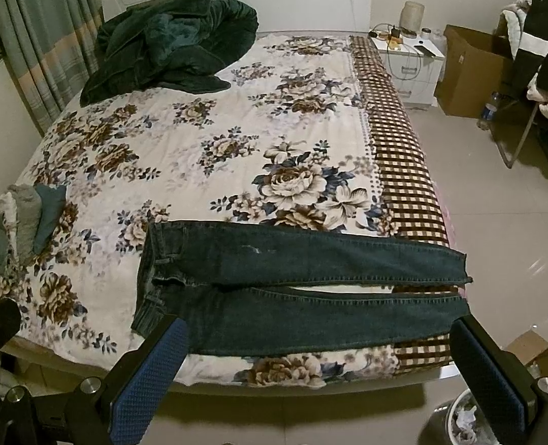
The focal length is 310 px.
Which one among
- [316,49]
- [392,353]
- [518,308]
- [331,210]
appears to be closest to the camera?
[392,353]

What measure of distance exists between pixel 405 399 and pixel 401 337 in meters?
0.505

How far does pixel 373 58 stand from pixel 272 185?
104.0 centimetres

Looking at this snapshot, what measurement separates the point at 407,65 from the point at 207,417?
2.070m

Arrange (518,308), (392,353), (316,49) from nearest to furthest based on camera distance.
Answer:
(392,353) → (518,308) → (316,49)

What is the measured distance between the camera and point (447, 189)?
1.513m

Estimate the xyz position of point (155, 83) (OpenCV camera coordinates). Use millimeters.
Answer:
(-595, -665, 1333)

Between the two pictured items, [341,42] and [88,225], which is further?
[341,42]

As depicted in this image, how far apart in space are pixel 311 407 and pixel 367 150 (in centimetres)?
91.3

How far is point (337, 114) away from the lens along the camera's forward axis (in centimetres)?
111.1

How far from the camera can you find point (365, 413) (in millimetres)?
929

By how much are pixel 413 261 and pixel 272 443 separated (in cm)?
78.4

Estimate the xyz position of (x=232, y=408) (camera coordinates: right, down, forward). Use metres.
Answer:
(-0.168, 0.658, 0.971)

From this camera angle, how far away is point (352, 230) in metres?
0.814

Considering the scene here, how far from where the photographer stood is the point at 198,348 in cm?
69.2

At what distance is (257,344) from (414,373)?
416 millimetres

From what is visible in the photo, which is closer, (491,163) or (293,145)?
(293,145)

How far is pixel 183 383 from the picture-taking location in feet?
2.232

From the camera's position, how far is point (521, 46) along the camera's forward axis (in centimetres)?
113.4

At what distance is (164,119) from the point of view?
118.6 centimetres

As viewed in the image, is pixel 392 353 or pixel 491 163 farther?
pixel 491 163

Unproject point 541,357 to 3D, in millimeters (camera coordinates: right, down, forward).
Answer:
(1060, 558, 821)

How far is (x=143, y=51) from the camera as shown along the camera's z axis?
1.252 meters
